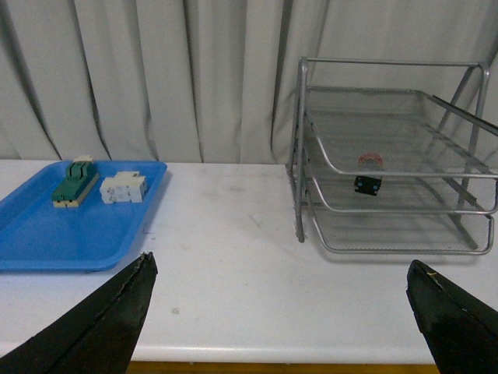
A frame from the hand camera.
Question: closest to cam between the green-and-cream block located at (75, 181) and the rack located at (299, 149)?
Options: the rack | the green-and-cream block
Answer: the rack

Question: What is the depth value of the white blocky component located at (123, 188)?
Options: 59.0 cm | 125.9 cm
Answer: 59.0 cm

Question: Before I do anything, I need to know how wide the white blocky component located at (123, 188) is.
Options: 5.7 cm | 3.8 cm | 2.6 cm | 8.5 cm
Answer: 8.5 cm

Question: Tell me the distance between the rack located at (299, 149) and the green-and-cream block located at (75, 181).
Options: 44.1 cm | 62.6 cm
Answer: 44.1 cm

